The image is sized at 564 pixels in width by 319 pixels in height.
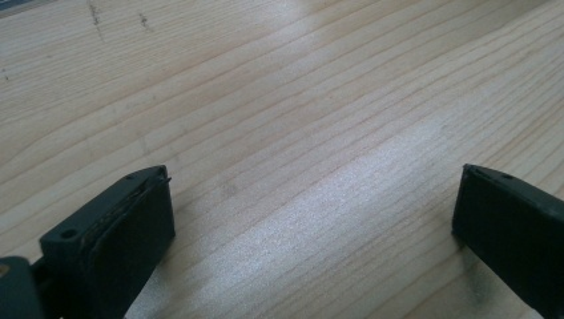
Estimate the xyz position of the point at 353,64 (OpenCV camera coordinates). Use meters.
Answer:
(0.031, -0.042, 0.128)

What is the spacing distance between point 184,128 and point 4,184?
0.07 meters

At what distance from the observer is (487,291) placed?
0.09 m

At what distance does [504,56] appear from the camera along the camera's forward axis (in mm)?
129

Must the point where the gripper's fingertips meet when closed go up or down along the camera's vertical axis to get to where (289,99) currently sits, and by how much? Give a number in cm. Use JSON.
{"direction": "up", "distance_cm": 3.3}

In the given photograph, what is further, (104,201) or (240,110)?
(240,110)

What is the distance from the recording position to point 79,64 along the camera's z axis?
0.13 metres

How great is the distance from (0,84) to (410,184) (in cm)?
17.5

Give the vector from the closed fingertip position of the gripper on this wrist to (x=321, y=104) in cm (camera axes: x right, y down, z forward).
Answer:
(0.6, -3.0, 0.5)

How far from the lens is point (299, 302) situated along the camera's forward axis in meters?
0.09

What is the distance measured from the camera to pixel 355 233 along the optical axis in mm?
95

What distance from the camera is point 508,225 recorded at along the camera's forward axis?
67mm

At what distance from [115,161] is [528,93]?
6.64 inches

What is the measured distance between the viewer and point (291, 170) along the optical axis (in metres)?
0.11

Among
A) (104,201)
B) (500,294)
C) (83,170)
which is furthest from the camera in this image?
(83,170)

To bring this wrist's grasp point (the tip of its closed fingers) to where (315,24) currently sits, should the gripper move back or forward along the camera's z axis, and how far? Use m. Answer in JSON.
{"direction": "forward", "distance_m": 0.026}

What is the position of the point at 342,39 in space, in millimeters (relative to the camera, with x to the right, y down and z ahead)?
(28, -57, 135)

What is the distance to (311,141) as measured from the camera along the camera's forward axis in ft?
0.36

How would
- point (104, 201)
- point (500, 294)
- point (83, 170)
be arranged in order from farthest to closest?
point (83, 170) → point (500, 294) → point (104, 201)

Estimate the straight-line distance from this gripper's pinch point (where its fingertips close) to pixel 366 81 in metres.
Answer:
0.05

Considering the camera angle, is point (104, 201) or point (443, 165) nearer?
point (104, 201)

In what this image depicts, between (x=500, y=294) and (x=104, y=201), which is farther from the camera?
(x=500, y=294)

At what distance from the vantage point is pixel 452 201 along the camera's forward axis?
10.0cm

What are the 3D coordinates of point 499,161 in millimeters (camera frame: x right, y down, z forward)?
(80, 1, 106)

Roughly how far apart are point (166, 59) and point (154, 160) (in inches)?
2.02

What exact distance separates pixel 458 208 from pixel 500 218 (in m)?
0.02

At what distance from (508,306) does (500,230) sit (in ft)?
0.11
